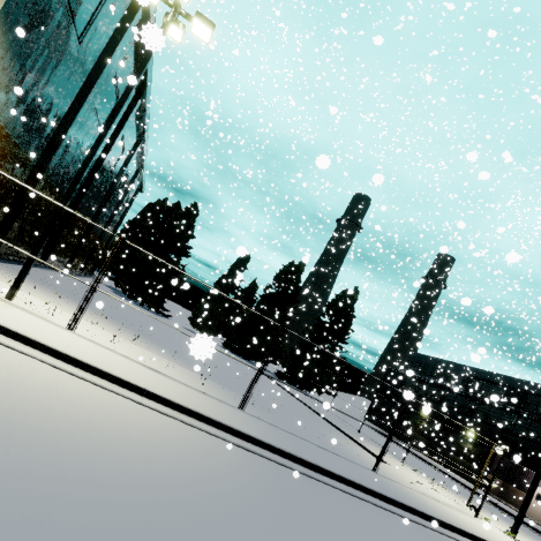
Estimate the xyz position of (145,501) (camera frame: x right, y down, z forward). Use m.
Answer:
(-1.53, 2.85, 4.17)

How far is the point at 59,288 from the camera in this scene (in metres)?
18.6

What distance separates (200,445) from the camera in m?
7.05

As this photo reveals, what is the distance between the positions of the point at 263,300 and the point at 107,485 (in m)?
40.5

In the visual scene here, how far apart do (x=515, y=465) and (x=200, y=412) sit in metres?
37.4

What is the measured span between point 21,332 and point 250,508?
5751mm

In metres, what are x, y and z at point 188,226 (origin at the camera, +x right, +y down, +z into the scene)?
(-10.81, -5.37, 47.94)

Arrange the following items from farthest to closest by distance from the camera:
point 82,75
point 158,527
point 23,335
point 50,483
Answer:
point 82,75 > point 23,335 > point 158,527 > point 50,483

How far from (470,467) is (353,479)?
32.3 meters

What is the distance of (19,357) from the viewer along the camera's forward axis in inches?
261

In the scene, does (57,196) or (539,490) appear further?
(539,490)

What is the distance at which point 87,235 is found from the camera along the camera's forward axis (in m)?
36.8

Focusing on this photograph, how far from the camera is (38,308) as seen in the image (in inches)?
412

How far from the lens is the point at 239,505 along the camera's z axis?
5.38 meters

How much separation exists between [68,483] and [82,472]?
13.3 inches

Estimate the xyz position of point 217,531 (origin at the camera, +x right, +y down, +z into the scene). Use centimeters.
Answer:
(-68, 334, 436)

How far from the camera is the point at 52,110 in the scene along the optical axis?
17190 mm

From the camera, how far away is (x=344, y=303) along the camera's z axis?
4108 centimetres

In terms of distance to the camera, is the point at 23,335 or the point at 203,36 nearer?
the point at 23,335

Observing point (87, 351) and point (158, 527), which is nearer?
point (158, 527)

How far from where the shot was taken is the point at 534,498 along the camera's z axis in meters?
31.0

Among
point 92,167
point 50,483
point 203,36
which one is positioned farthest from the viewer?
point 92,167

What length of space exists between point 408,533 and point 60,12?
795 inches
